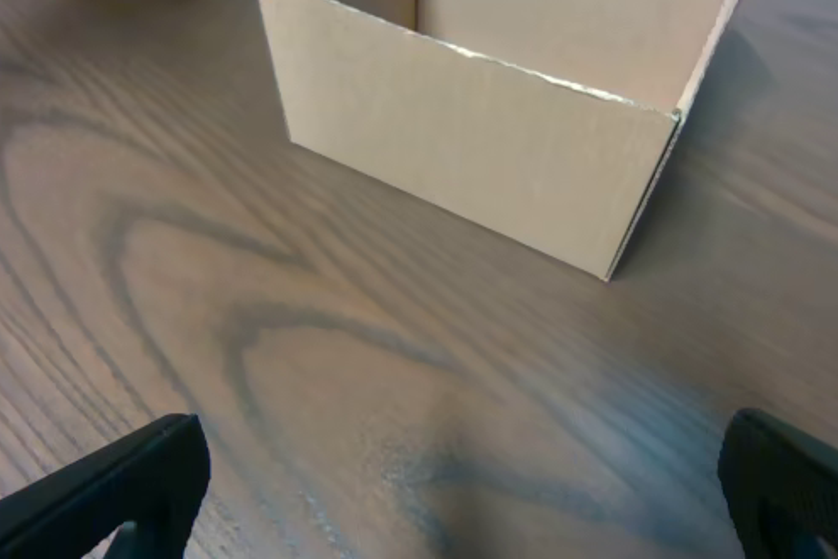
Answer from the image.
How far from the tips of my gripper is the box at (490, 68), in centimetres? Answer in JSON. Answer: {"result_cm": 16.6}
